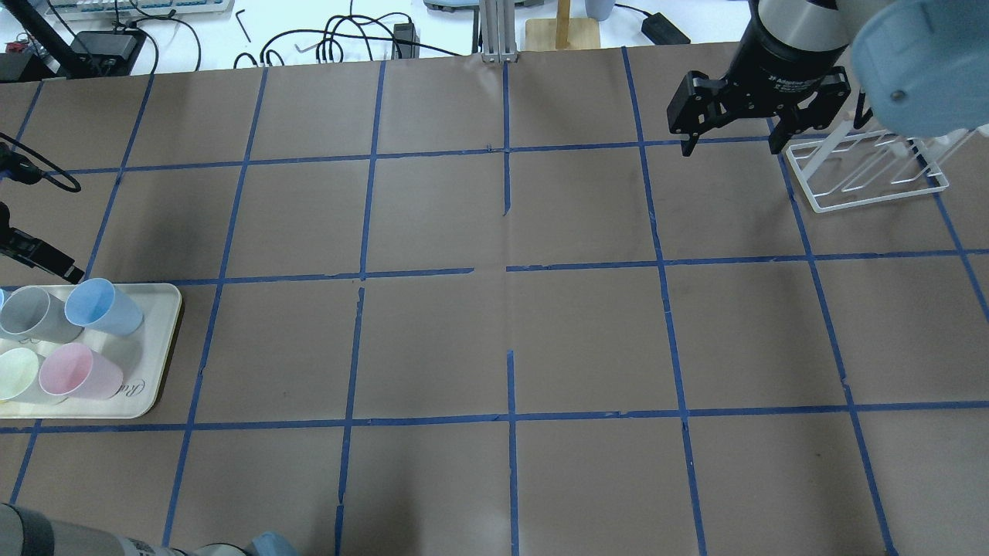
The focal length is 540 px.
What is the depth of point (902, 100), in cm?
27.2
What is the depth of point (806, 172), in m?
0.903
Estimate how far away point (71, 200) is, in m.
0.991
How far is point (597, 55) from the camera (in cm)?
106.0
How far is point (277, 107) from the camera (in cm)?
105.3
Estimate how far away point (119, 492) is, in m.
0.772
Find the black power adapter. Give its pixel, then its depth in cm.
(656, 27), 116.2 cm
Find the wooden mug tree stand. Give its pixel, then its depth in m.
(562, 32), 1.146 m
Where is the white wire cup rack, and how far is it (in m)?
(837, 172), 0.919 m
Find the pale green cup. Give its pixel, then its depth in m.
(19, 367), 0.806 m
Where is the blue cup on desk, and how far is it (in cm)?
(599, 10), 117.7 cm
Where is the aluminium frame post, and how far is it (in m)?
(498, 40), 1.019 m
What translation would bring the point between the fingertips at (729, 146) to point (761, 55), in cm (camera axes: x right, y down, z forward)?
-4.0, -3.4, -15.2
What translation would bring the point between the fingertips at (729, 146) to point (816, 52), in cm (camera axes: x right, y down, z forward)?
-0.9, -2.8, -17.1
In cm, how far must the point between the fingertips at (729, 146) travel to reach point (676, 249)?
32.4
